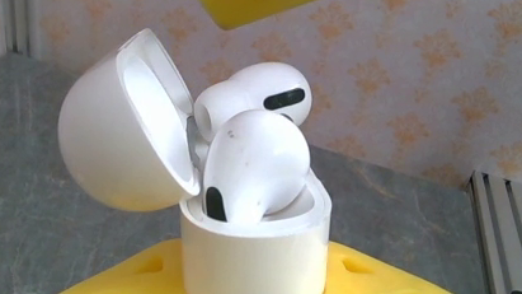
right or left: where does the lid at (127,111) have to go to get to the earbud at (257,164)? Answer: right
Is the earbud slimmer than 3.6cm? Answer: yes
